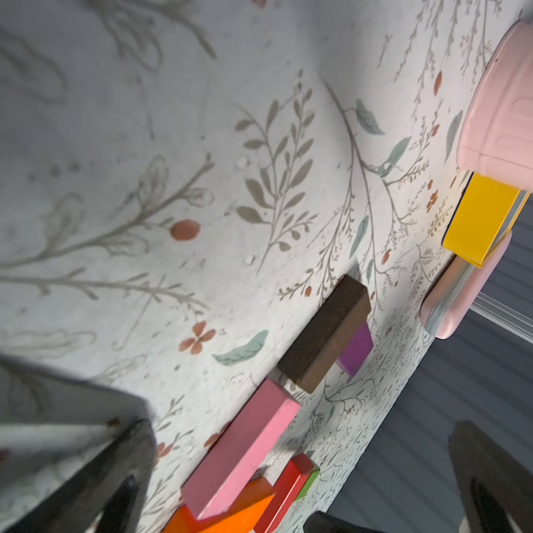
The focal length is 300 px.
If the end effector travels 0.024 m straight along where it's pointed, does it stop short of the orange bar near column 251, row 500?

yes

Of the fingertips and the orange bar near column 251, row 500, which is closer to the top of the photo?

the fingertips

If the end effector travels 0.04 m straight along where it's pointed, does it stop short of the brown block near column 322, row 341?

yes

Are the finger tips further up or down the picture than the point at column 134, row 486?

up

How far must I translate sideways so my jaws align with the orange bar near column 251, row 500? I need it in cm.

left 3 cm

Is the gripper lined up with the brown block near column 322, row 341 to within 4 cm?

yes

